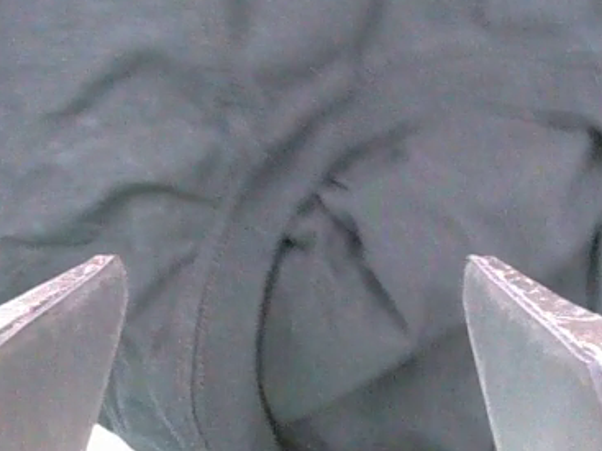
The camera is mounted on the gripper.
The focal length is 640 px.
Query: The surface at <540, 404> or the surface at <177, 38>: which one is farther away from the camera?
Result: Probably the surface at <177, 38>.
Query: is the surface at <141, 112> closer than 0.31 m to the camera
Return a boolean.
Result: True
Query: between the surface at <386, 236> and the surface at <18, 218> which is further from camera
Result: I think the surface at <18, 218>.
Query: Calculate the distance from the surface at <540, 404> to the surface at <150, 168>.
Result: 0.140 m or so.
